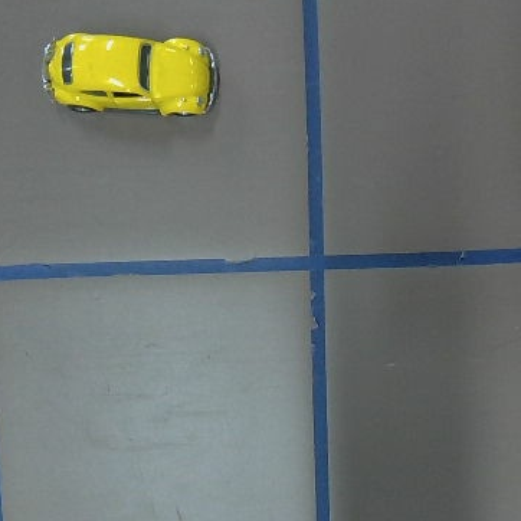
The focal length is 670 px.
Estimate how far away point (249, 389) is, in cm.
48.1
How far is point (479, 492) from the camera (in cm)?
48.8
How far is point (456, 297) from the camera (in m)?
0.471
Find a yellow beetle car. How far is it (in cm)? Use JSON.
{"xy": [94, 71], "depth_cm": 42.7}
